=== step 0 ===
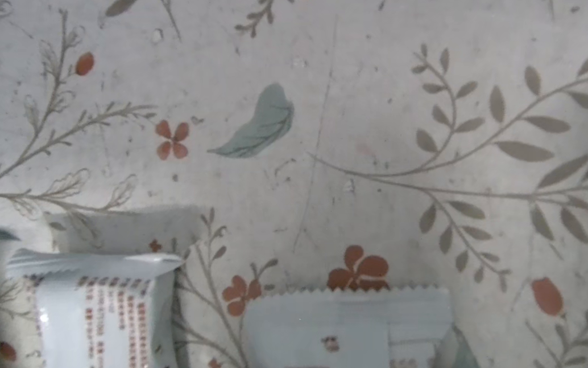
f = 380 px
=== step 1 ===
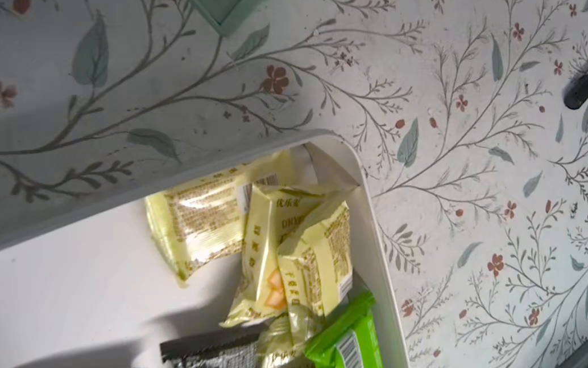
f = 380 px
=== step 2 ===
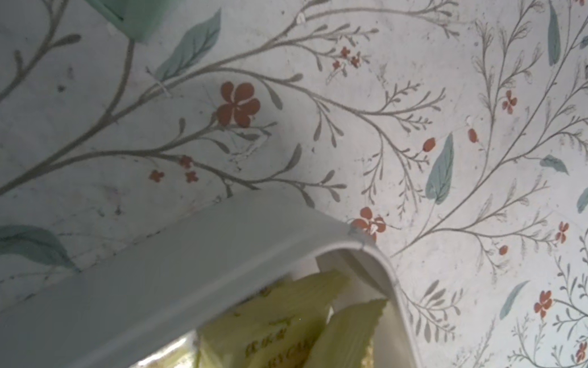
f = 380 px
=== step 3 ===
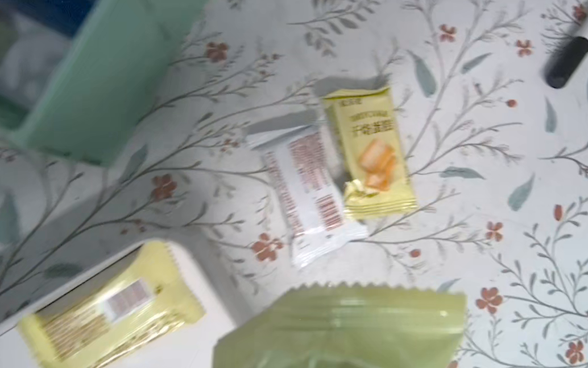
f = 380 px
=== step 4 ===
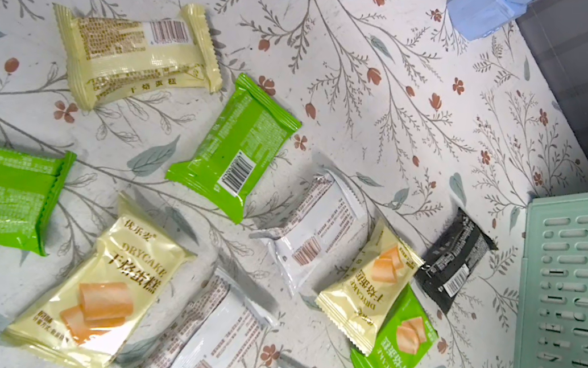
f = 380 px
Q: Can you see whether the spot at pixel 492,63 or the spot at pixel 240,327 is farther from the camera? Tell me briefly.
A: Looks like the spot at pixel 492,63.
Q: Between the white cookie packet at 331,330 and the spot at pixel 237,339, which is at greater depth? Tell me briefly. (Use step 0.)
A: The spot at pixel 237,339 is further away.
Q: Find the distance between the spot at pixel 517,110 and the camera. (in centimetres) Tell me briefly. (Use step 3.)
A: The camera is 27.5 centimetres from the spot at pixel 517,110.
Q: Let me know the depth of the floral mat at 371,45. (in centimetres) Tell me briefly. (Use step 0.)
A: Roughly 10.2 centimetres.
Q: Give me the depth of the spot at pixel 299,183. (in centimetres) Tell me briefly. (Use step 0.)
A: Roughly 11.0 centimetres from the viewpoint.
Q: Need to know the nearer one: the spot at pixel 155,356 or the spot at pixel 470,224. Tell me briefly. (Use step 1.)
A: The spot at pixel 155,356, by the look of it.
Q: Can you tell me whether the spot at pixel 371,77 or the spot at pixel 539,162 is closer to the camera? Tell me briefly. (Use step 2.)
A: the spot at pixel 371,77
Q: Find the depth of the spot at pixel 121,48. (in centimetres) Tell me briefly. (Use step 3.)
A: It's roughly 19.5 centimetres from the lens.
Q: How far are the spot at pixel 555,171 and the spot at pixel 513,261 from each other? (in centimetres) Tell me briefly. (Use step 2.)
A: I get 6.1 centimetres.
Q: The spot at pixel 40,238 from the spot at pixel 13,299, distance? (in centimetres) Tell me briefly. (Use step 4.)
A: approx 3.3 centimetres
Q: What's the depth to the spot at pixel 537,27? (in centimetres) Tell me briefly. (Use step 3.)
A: Roughly 27.9 centimetres.
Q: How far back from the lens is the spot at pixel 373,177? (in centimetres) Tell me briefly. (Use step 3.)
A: Its depth is about 24.6 centimetres.
